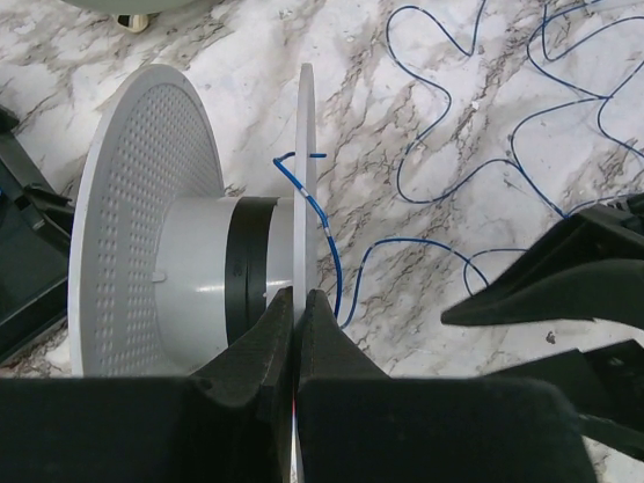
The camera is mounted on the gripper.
Question: Between pixel (317, 431) and pixel (29, 117), which is further from where the shot was taken?
Answer: pixel (29, 117)

Question: Let me know the depth of pixel (78, 323). Round it.
Answer: 13 centimeters

Question: Guess how far pixel (605, 16) is from the lens. Round it.
Answer: 36 centimeters

Question: Camera-wise, pixel (255, 236) or pixel (569, 140), which is closer?
Answer: pixel (255, 236)

Question: Estimate how far pixel (605, 16) lies from pixel (317, 431) in the physical scene. Round it.
Answer: 44 centimeters

